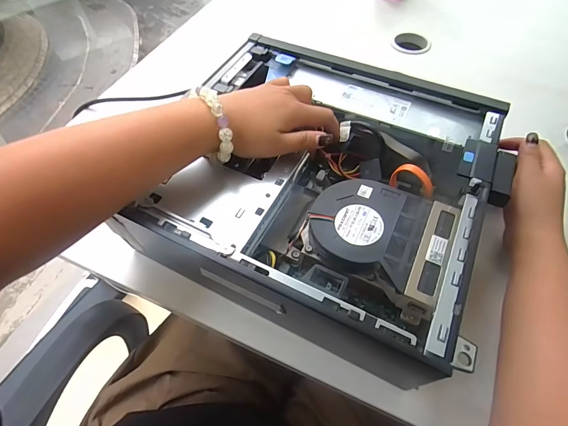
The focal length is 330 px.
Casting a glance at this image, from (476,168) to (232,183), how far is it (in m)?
0.22

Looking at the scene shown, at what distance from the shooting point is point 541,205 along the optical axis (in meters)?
0.31

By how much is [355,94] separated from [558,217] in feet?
0.78

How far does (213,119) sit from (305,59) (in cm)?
17.9

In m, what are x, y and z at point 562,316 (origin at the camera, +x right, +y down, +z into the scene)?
(0.216, 0.080, 0.251)

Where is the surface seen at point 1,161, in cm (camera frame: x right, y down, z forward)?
(-17.8, -3.2, 20.5)

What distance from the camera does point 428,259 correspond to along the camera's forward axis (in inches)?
10.42

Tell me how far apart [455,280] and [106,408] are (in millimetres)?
472

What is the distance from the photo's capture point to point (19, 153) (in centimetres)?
21.0

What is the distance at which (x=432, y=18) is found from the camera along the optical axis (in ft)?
2.01

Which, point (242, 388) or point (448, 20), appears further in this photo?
point (448, 20)

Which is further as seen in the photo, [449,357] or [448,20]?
[448,20]

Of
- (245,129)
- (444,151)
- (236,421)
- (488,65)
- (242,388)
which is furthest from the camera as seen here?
(488,65)

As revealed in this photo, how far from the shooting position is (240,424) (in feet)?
1.22

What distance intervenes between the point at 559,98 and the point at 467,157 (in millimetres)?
325

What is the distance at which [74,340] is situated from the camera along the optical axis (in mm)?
468

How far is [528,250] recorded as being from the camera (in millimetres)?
296

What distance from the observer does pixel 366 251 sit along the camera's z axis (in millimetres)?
272

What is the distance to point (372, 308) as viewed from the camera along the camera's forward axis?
30.7cm

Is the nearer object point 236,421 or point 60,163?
point 60,163

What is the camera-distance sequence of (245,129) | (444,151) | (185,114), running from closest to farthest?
1. (185,114)
2. (245,129)
3. (444,151)

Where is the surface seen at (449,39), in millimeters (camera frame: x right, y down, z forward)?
(294, -306, 584)

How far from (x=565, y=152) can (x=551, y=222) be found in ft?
0.58
